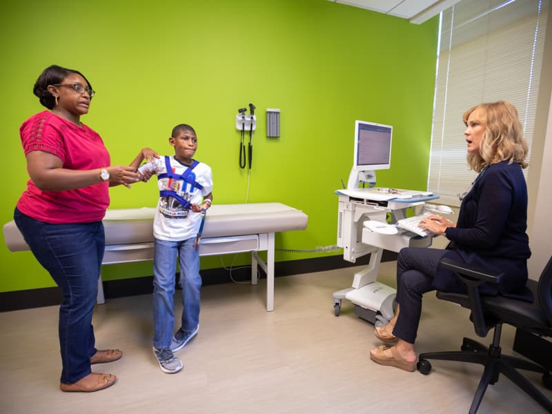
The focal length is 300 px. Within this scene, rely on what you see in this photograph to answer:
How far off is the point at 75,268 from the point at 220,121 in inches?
61.4

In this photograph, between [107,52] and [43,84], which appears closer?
[43,84]

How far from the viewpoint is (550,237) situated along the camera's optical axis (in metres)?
1.61

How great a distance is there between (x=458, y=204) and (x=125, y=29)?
3181mm

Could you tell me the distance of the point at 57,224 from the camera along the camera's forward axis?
1.18 meters

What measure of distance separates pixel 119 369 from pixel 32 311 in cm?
111

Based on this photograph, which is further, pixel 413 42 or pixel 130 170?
pixel 413 42

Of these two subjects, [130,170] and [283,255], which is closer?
[130,170]

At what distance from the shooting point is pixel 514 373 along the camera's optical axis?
1273mm

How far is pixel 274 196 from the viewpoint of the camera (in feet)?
8.78

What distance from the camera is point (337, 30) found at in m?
2.67

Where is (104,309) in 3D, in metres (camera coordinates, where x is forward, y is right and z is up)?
(2.17, -1.24, -0.74)

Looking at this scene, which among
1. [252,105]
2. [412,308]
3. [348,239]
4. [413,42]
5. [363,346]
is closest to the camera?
[412,308]

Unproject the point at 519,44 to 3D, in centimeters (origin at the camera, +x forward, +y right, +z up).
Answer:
(239, 194, 130)

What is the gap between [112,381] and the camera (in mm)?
1412

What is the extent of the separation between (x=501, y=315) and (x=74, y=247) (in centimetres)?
173

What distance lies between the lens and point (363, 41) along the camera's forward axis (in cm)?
279

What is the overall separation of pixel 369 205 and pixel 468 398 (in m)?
1.07

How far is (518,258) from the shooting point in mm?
1271

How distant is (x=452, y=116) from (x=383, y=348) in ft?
8.06

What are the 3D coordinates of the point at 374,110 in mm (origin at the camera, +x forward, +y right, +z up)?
(2932, 961, 941)

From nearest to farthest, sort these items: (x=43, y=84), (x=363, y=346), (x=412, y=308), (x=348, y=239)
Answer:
(x=43, y=84)
(x=412, y=308)
(x=363, y=346)
(x=348, y=239)

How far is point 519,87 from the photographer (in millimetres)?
2414
